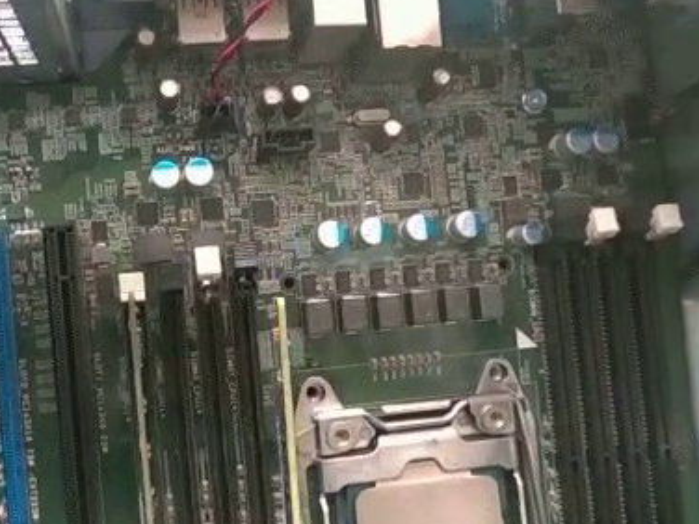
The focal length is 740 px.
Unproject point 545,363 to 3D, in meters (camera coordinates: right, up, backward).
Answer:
(0.059, -0.031, -0.232)

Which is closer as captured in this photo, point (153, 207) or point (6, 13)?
point (6, 13)

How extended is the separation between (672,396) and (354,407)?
103mm

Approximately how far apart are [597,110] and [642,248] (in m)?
0.04

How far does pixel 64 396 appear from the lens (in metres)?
0.19

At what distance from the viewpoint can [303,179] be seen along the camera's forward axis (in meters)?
0.22

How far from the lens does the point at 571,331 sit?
235 mm

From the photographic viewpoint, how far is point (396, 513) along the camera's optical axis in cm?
21.0

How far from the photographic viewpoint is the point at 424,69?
0.22 meters

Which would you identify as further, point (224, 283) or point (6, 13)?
point (224, 283)

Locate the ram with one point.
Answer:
(290, 450)

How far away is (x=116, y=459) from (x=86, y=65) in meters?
0.11

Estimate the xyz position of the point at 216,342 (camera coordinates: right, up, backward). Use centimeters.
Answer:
(-3.8, -2.3, -20.5)

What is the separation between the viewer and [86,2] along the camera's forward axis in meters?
0.20

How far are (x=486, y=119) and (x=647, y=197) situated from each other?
58mm

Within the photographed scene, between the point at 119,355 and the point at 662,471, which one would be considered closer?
the point at 119,355

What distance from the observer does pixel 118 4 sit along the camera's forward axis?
0.648ft

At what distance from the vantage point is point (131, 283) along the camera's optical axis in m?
0.19
